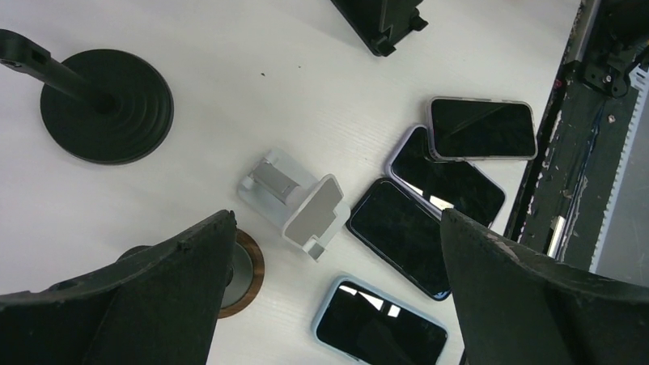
Poking the phone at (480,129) so it moves away from the image's vertical centre line: right or left side?
1) left
2) right
1) left
Sweeping across the picture rightward, which of the brown disc or the phone gets touched last?
1) the phone
2) the brown disc
1) the phone
